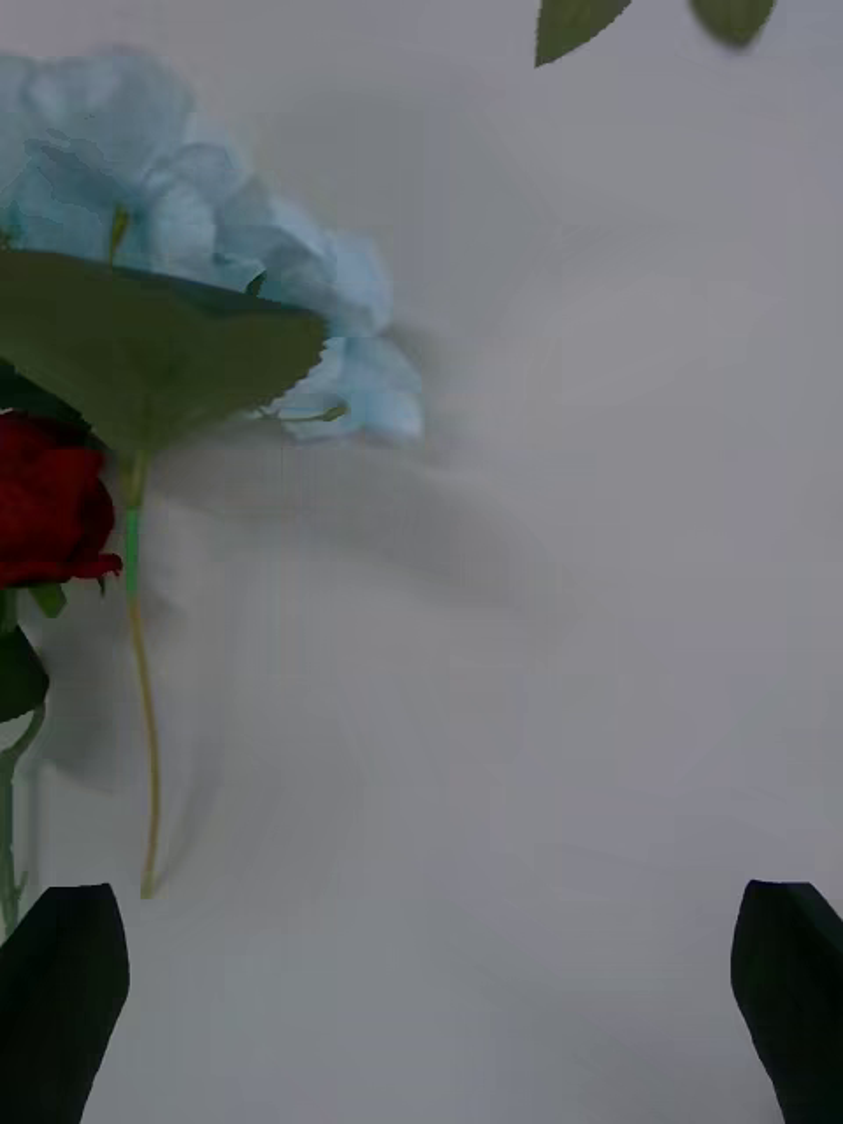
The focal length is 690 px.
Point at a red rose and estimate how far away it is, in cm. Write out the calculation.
Location: (53, 504)
Edges: (60, 427), (60, 582)
Apparent size = 582 - 427 = 155 px
True size ~ 5.6 cm
Depth = focal length * true size / apparent size = 690 * 5.6 / 155 = 24.9 cm
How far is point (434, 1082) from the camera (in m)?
0.274
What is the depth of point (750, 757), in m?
0.242
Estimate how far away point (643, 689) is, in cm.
24.7
